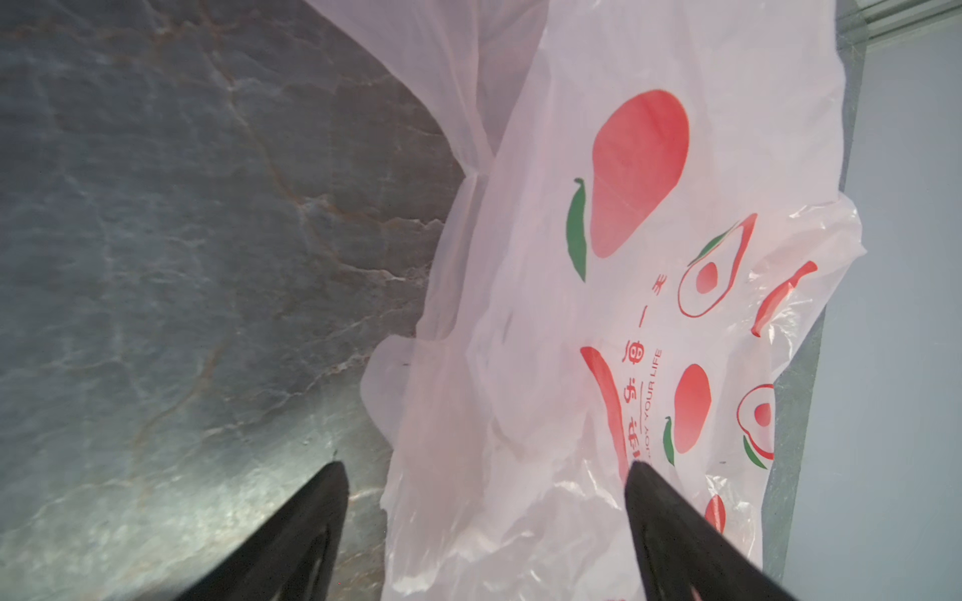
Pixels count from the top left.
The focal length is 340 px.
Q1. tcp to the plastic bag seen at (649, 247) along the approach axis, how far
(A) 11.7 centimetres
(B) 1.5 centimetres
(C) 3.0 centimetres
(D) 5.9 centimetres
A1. A

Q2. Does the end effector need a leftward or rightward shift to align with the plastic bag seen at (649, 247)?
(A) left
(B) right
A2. B

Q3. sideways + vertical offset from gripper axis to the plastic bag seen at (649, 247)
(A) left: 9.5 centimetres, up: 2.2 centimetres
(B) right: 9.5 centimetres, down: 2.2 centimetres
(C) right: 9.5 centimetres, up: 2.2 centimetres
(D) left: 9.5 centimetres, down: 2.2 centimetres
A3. C

